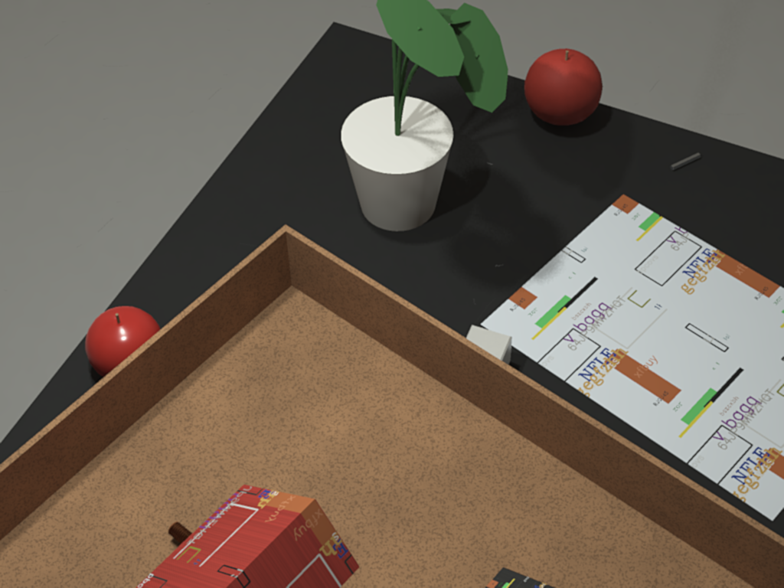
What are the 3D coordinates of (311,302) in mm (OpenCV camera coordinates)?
(-72, 7, 1250)

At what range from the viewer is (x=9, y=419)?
6.799 feet

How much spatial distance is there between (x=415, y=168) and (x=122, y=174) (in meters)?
1.260

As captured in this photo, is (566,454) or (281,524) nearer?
(281,524)

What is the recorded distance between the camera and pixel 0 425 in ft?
6.780

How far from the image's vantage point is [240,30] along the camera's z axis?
8.645ft

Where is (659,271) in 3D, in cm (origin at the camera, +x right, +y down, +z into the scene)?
(24.1, -2.0, 127.1)

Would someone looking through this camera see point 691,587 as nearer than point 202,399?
Yes

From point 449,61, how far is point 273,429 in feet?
1.089

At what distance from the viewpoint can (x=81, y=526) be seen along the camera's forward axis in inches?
43.56

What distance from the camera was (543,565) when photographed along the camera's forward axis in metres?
1.079

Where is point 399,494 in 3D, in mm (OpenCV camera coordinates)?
(6, 159, 1121)

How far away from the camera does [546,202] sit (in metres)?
1.328

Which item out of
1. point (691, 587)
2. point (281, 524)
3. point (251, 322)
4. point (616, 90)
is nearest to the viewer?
point (281, 524)

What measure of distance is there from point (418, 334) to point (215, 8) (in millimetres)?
1655

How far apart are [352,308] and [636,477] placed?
0.946 ft

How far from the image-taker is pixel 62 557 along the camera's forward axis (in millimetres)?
1089

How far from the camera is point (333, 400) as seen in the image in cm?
118.1

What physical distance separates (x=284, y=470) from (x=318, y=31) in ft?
5.323

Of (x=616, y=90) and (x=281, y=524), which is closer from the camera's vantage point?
(x=281, y=524)

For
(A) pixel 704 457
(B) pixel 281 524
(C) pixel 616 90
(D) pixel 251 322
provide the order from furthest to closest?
(C) pixel 616 90
(D) pixel 251 322
(A) pixel 704 457
(B) pixel 281 524

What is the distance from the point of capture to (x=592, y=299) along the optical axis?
1251 millimetres

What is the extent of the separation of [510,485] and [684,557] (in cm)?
14.6
